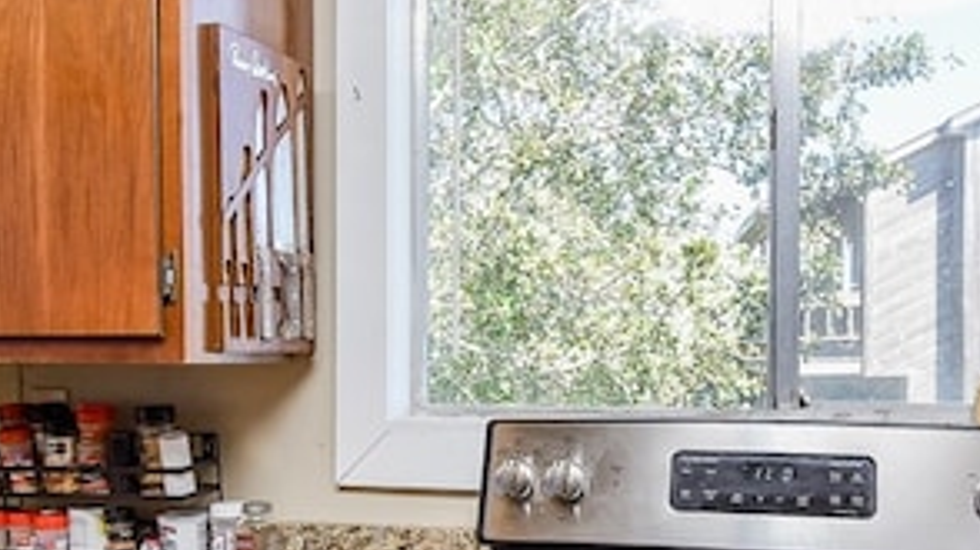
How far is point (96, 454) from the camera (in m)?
1.545
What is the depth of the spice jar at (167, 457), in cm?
153.5
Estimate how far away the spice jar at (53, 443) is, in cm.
155.2
